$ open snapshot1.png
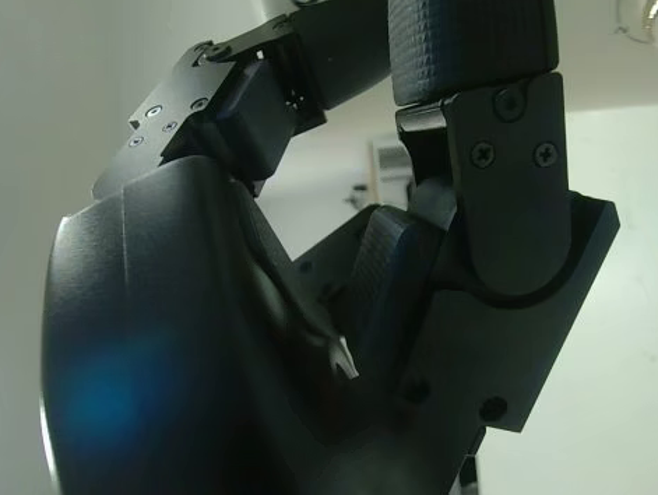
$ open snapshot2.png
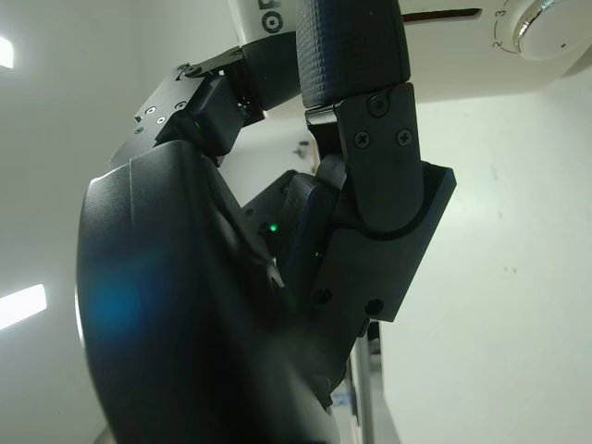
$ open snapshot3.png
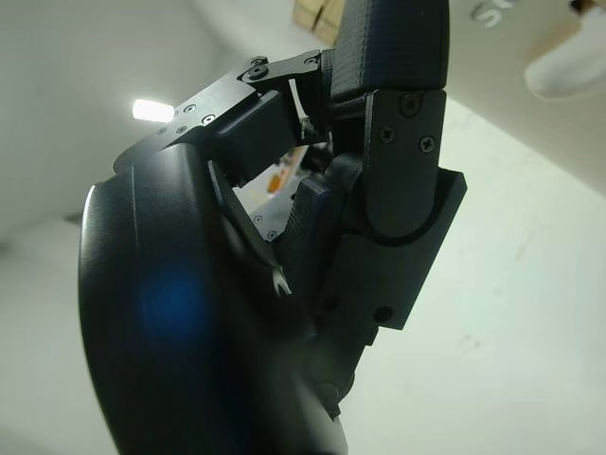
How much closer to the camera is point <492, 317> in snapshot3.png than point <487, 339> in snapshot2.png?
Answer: 3.8 cm
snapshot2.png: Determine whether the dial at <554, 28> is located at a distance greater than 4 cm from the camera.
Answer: Yes
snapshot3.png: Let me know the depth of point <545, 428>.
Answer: 14.7 cm
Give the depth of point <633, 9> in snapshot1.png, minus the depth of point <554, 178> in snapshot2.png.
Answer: -4.5 cm
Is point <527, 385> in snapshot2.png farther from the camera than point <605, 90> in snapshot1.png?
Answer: Yes
